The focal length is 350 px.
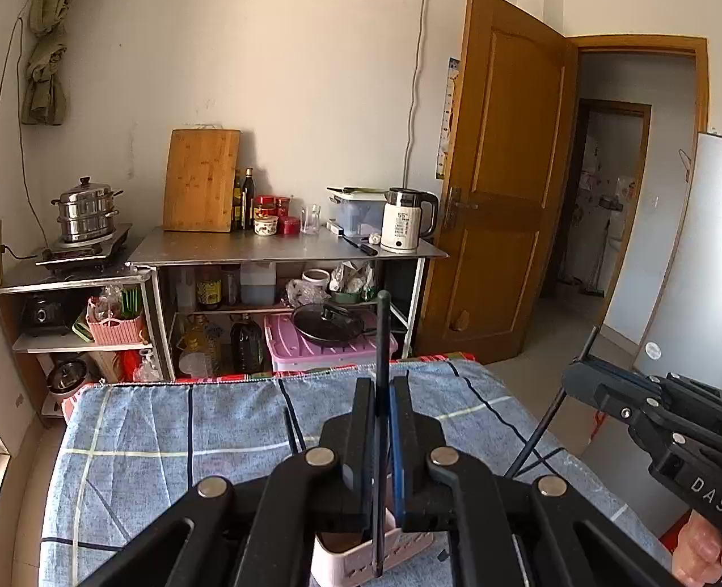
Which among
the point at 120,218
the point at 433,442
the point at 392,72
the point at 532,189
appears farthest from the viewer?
the point at 532,189

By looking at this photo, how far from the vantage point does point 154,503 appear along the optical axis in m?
0.313

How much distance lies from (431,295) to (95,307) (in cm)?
141.3

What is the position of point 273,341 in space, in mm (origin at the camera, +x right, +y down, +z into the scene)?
(-358, 195, 1382)

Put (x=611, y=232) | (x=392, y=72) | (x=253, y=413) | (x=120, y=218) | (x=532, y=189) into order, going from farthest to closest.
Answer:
1. (x=611, y=232)
2. (x=532, y=189)
3. (x=392, y=72)
4. (x=120, y=218)
5. (x=253, y=413)

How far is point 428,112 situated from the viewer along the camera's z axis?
5.175 ft

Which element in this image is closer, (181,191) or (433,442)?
(433,442)

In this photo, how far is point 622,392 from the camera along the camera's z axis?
0.120 m

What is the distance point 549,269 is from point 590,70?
201.2 cm

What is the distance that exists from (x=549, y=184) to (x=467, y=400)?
1489 millimetres

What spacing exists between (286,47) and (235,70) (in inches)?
9.55

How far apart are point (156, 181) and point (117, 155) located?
0.778ft

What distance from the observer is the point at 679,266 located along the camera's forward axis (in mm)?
680

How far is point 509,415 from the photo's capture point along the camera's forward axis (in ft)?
1.778

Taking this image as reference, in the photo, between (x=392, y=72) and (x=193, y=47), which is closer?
(x=193, y=47)

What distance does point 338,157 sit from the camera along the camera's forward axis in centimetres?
152.4

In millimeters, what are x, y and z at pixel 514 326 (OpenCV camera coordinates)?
(905, 194, 1918)

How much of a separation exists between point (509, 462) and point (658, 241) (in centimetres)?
260.5

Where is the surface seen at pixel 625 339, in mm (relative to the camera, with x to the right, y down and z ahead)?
(2163, 375, 2252)

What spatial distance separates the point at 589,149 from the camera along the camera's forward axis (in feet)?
9.092

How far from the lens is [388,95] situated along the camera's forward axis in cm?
147.5

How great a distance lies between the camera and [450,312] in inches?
65.74

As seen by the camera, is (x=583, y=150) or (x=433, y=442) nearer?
(x=433, y=442)
